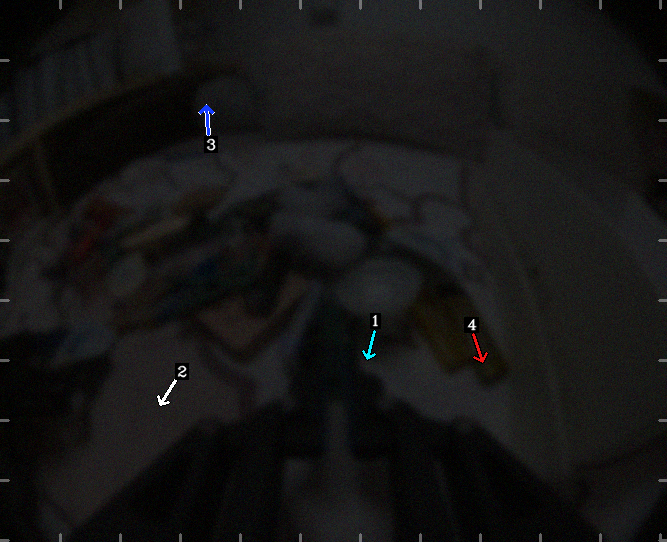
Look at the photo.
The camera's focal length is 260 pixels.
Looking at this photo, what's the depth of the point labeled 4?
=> approximately 13.5 cm
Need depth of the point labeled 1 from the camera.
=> approximately 15.1 cm
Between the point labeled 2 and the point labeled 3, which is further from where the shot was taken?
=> the point labeled 3
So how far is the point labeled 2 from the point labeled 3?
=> approximately 91.5 cm
